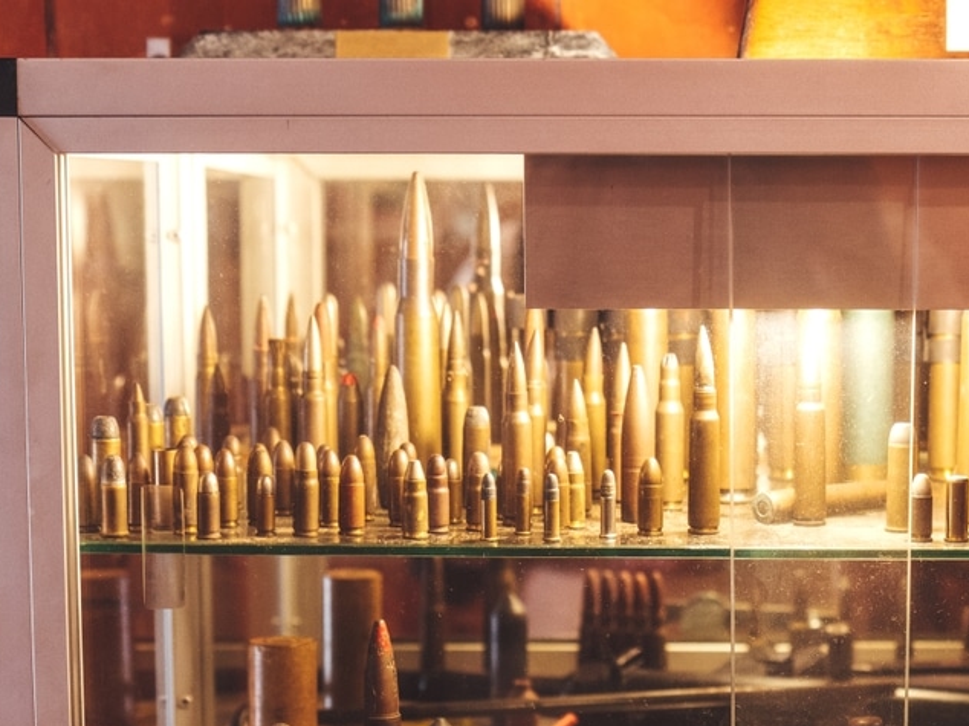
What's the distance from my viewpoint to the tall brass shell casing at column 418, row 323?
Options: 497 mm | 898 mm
898 mm
